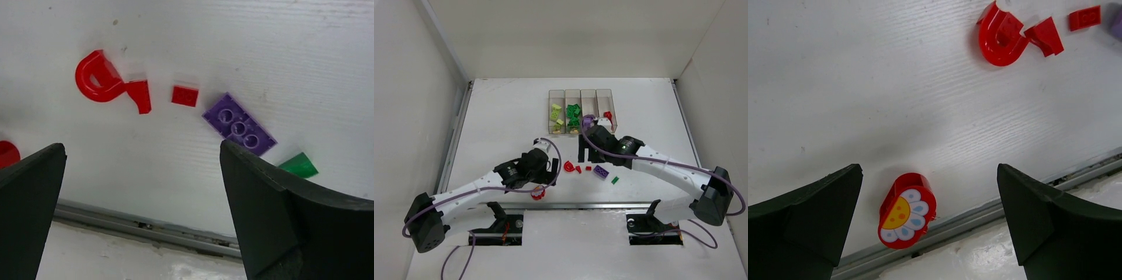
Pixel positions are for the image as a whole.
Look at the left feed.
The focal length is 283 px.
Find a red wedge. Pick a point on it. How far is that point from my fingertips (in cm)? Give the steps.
Where the fingertips would meet: pixel (142, 147), depth ≈ 14.9 cm
Red wedge: pixel (140, 95), depth ≈ 27.0 cm
Ahead = object depth − fingertip depth = 27.0 − 14.9 = 12.1 cm
Right of the fingertips ≈ -0.6 cm
Down from the fingertips ≈ -3.4 cm
Distance = √(ahead² + right² + down²) = √(12.1² + (-0.6)² + (-3.4)²) = 12.6 cm
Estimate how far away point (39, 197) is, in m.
0.115
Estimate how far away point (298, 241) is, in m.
0.069
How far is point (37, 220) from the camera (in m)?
0.112
